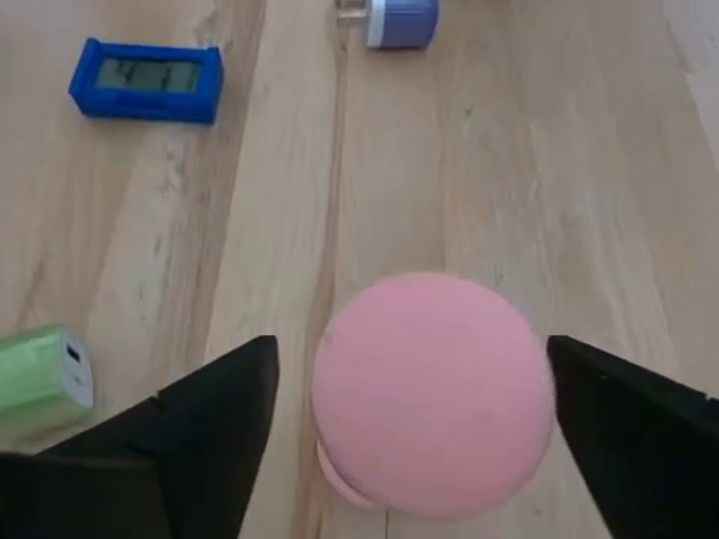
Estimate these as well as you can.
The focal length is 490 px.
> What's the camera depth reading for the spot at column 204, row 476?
2.8 inches
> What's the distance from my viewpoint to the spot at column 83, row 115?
9.0 inches
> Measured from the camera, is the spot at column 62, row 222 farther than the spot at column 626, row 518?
yes
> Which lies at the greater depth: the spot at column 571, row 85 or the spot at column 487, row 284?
the spot at column 571, row 85
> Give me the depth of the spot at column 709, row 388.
7.6 inches
